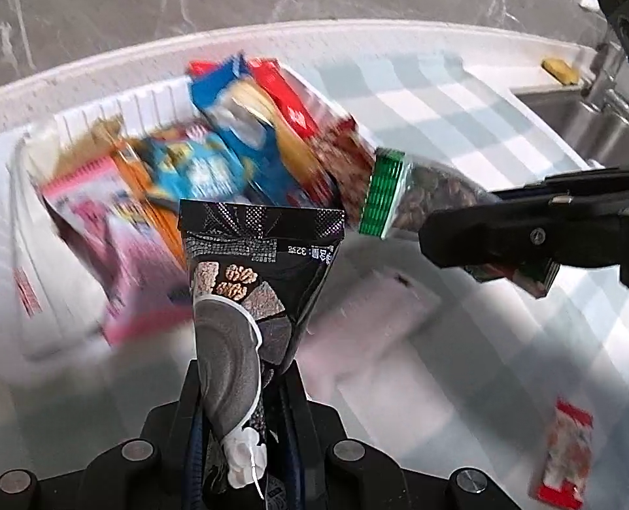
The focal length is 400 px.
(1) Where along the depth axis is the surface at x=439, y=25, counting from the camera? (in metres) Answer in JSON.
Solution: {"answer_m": 0.446}
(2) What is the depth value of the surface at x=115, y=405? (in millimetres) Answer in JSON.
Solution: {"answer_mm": 173}
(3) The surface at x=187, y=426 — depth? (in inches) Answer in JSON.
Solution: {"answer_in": 3.2}
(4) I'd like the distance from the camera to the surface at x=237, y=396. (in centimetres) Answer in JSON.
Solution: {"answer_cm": 8.7}
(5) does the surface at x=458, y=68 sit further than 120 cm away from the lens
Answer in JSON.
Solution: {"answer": false}
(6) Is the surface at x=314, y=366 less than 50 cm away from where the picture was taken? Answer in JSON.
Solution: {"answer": true}
